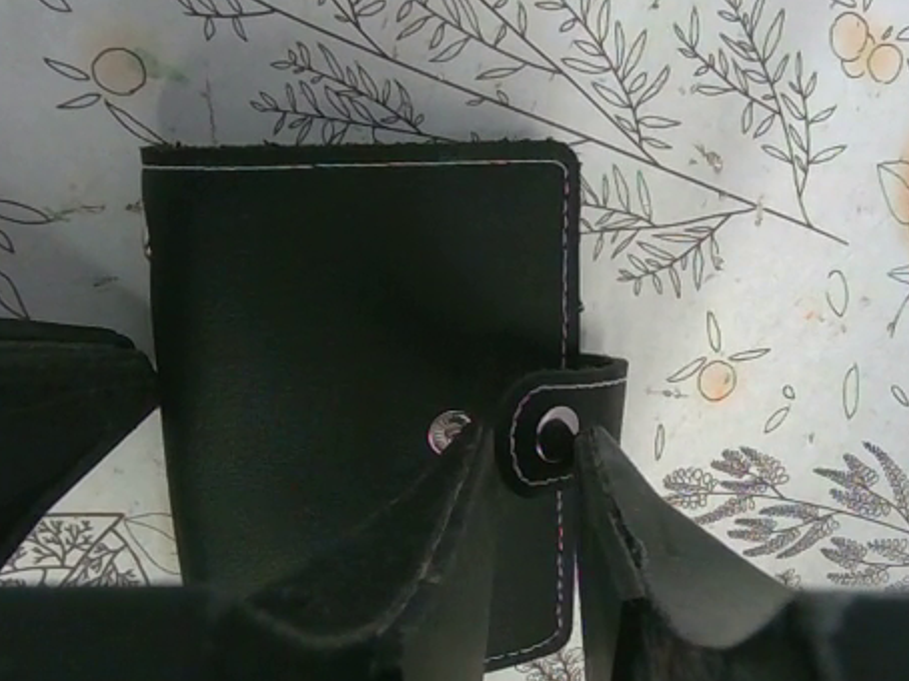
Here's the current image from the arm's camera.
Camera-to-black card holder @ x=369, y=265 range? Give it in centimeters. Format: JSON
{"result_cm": 15.0}
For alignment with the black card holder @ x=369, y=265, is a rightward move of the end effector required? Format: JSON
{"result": false}
